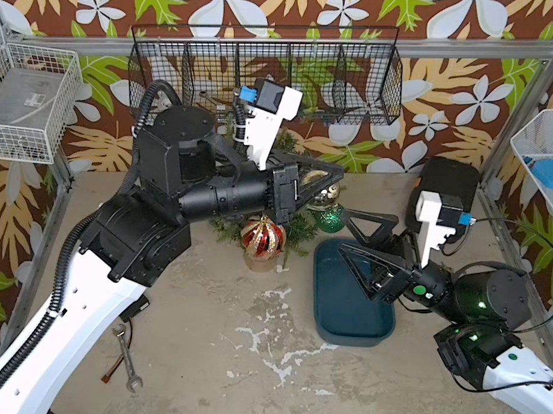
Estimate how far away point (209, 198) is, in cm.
45.9
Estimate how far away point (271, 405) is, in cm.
85.1
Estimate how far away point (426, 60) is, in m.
1.001
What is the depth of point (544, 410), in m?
0.493
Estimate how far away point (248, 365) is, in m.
0.900
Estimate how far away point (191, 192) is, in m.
0.455
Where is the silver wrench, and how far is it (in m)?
(119, 330), 0.936 m
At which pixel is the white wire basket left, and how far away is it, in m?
(18, 102), 0.874 m
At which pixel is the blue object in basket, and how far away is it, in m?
(550, 171), 0.880 m
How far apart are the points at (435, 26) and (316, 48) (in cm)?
25.9
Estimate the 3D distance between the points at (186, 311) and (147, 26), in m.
0.623
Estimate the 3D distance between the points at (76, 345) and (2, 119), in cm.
62.4
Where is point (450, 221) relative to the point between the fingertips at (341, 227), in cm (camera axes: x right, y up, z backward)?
11.8, 0.8, 5.3
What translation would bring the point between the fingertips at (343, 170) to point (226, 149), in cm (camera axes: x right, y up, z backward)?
-12.9, 0.6, 11.2
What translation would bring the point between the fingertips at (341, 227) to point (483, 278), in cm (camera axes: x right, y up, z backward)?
15.3, -5.9, 6.3
